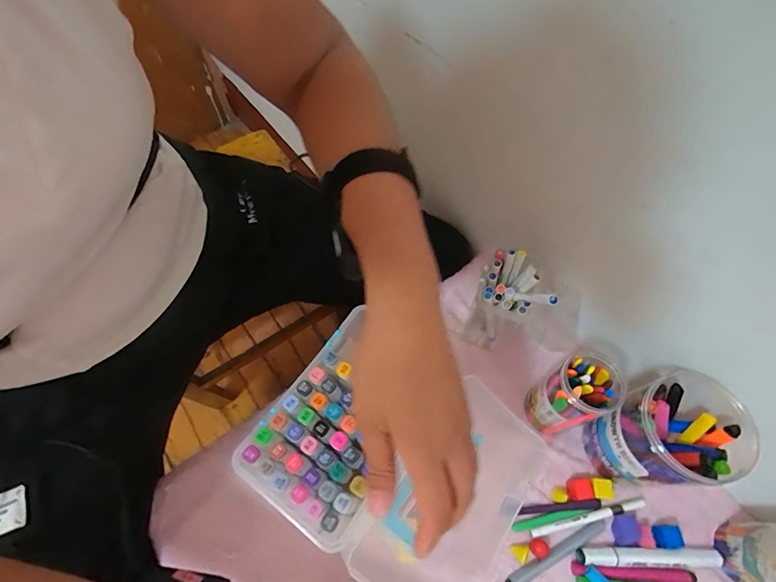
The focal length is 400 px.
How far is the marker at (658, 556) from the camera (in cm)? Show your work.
Opposite edges: (577, 557), (723, 557)
True size parallel to the image plane ~ 15.2 cm
Size in pixels = 723 - 577 = 146 px
Distance = focal length * true size / size in pixels = 400 * 15.2 / 146 = 41.6 cm
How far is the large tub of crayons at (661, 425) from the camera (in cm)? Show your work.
Opposite edges: (583, 430), (759, 436)
True size parallel to the image plane ~ 18.6 cm
Size in pixels = sqrt((759 - 583)**2 + (436 - 430)**2) = 176 px
Distance = focal length * true size / size in pixels = 400 * 18.6 / 176 = 42.3 cm
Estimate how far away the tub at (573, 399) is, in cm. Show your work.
Opposite edges: (535, 430), (613, 363)
True size parallel to the image plane ~ 11.4 cm
Size in pixels = sqrt((613 - 535)**2 + (430 - 363)**2) = 103 px
Distance = focal length * true size / size in pixels = 400 * 11.4 / 103 = 44.3 cm
